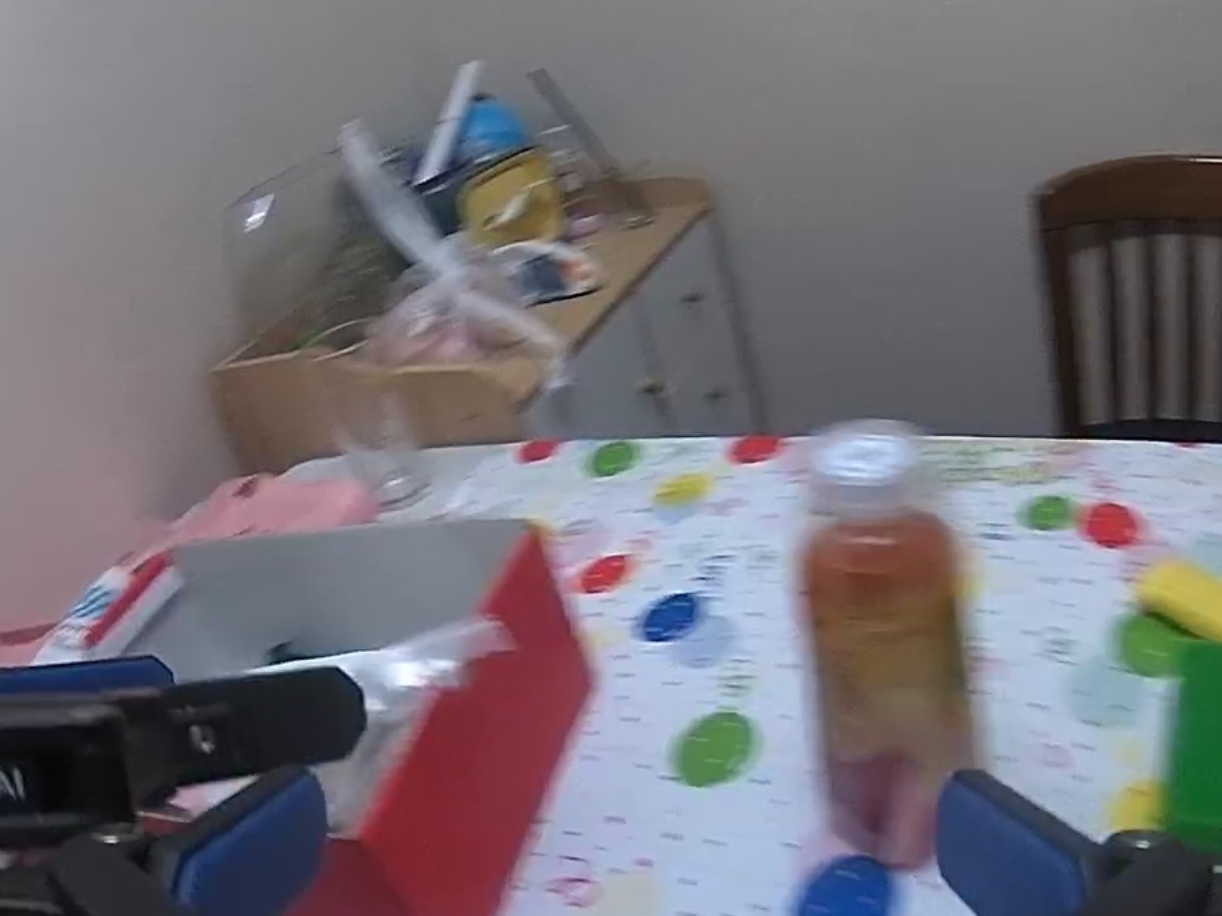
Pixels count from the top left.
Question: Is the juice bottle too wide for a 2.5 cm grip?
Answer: yes

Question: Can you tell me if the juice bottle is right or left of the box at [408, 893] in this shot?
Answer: right

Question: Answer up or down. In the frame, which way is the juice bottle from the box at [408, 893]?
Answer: up

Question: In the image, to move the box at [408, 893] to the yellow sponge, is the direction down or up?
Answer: up

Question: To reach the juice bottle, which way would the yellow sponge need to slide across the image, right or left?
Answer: left

